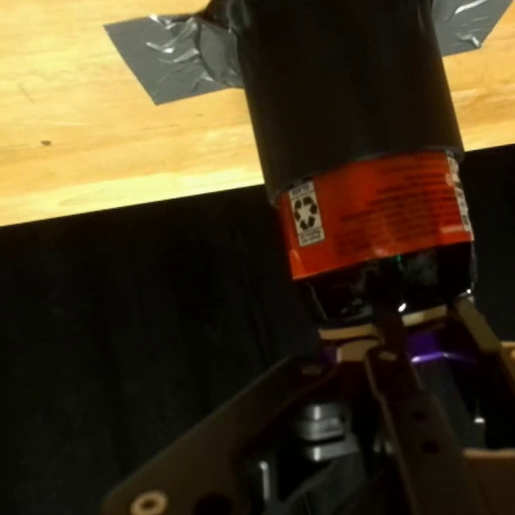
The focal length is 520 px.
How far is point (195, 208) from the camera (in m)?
0.639
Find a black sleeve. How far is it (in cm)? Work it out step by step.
Position in the image: (349, 86)
Opposite edges: (246, 101), (441, 56)
Size in the image = √((441 - 246)² + (101 - 56)²) = 200 px
Real size ≈ 6.9 cm
Distance = focal length · real size / size in the image = 520 · 6.9 / 200 = 17.9 cm
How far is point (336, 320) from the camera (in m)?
0.166
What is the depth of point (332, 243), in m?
0.163
